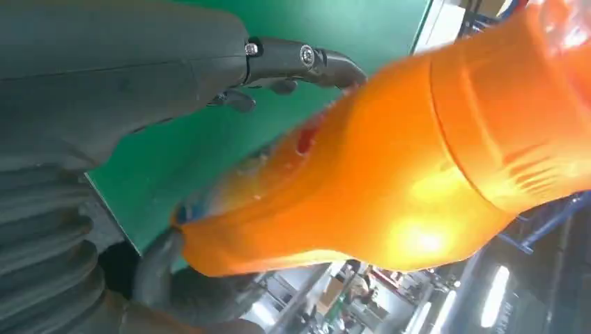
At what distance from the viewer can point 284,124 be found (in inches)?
17.61

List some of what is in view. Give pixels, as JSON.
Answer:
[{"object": "green desk", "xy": [210, 138]}, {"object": "orange bottle", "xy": [391, 174]}]
